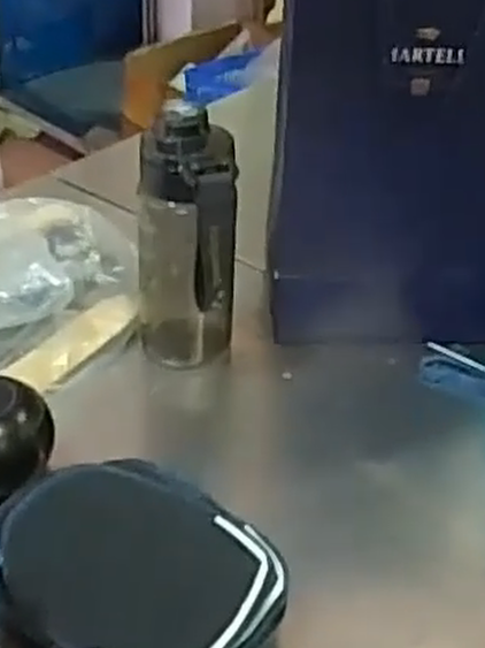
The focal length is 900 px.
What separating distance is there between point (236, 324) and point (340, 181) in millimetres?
184

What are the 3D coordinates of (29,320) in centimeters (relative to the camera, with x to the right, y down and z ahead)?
(-16.3, -0.3, 71.6)

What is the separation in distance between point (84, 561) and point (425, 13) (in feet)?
1.414

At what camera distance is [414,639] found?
0.550 m

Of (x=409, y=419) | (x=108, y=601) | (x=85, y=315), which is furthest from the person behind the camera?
(x=85, y=315)

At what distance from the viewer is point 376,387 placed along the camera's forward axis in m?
0.740

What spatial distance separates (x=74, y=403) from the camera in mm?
752

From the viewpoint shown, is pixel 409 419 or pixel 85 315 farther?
pixel 85 315

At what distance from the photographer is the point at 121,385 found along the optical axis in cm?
76.6

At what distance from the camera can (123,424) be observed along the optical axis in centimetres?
76.7

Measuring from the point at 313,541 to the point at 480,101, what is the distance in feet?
1.120

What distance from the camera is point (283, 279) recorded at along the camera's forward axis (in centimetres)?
75.8

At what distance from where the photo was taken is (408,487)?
0.657 m

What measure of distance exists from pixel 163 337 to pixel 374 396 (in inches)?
7.08

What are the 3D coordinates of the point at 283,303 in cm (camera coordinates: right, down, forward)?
(3.5, -1.8, 76.7)

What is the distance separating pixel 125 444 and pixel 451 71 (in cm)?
39.8

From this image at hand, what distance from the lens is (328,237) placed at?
28.12 inches

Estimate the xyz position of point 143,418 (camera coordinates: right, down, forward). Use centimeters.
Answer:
(-8.2, 7.8, 76.9)

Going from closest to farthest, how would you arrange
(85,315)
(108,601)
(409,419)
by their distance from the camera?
(108,601) → (409,419) → (85,315)

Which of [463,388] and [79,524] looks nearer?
[79,524]

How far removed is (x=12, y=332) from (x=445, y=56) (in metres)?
0.401

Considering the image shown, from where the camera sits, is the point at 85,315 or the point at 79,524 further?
the point at 85,315

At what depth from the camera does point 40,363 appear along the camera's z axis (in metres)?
0.721
